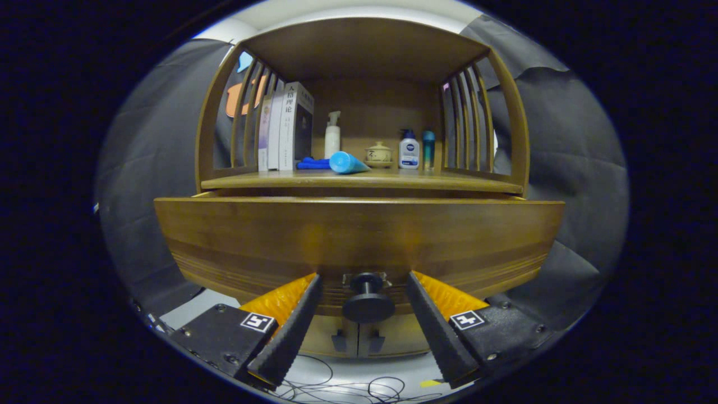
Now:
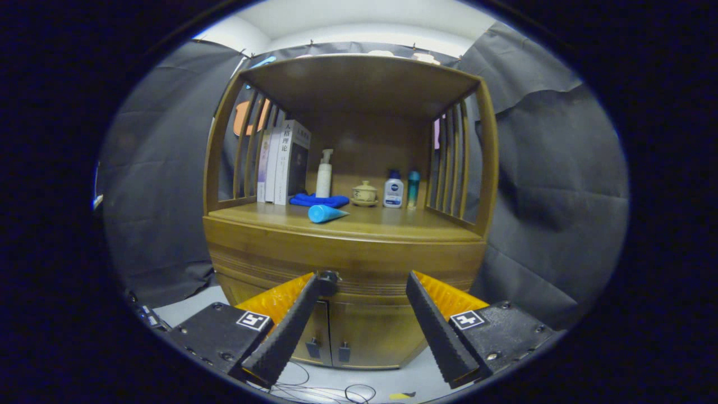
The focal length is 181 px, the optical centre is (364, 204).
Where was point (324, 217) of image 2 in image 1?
[349, 167]
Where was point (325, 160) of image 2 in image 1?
[333, 123]
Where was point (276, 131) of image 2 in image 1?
[278, 94]
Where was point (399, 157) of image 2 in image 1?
[411, 119]
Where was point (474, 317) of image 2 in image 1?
on the gripper
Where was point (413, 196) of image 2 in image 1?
[429, 157]
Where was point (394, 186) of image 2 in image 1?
[409, 146]
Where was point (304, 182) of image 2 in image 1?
[310, 148]
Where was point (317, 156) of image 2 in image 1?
[323, 122]
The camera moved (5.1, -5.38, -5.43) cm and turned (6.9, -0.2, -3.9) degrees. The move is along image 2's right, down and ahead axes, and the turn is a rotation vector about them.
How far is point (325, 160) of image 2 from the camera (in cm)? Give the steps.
Same point in image 1: (333, 123)
Lens distortion: too large to triangulate
Depth by eye ≈ 55.5 cm
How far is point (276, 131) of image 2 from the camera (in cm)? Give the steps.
Same point in image 1: (278, 94)
Lens distortion: too large to triangulate
Depth by eye ≈ 42.6 cm
